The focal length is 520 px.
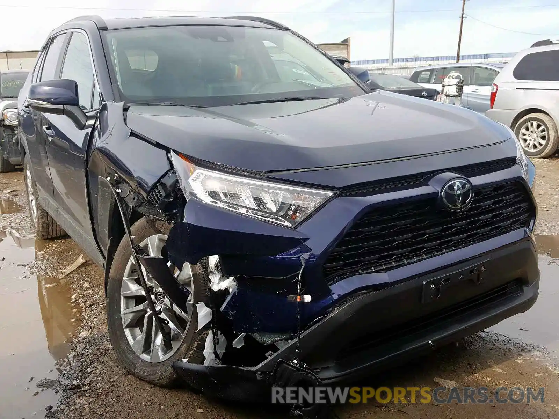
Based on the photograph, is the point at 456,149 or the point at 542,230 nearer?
the point at 456,149

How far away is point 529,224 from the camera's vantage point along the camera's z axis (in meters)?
2.39

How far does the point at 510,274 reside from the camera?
7.49ft

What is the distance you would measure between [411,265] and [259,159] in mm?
701

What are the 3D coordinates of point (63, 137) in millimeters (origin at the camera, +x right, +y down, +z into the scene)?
(-1341, -447, 3232)

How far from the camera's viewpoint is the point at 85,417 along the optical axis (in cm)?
237

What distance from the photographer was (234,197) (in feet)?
6.23

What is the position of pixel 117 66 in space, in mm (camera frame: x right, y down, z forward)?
(-915, -808, 2947)

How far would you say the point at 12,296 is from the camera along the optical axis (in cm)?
394

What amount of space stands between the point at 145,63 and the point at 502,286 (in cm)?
226

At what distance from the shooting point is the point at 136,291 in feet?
8.32

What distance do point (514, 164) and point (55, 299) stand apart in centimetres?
321

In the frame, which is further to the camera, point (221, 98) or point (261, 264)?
point (221, 98)

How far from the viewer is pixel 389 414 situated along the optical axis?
2287 millimetres

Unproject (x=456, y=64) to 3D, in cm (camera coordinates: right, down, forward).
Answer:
(437, -358, 1289)

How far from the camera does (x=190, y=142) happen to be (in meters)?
2.04

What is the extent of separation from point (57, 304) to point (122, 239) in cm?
153

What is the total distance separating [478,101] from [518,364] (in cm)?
1026

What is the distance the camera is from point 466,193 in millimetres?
2057

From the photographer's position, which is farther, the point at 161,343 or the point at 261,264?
the point at 161,343

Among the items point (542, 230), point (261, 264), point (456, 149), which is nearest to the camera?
point (261, 264)

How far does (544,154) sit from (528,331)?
671 cm

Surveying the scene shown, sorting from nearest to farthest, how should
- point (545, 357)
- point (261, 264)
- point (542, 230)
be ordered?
point (261, 264), point (545, 357), point (542, 230)
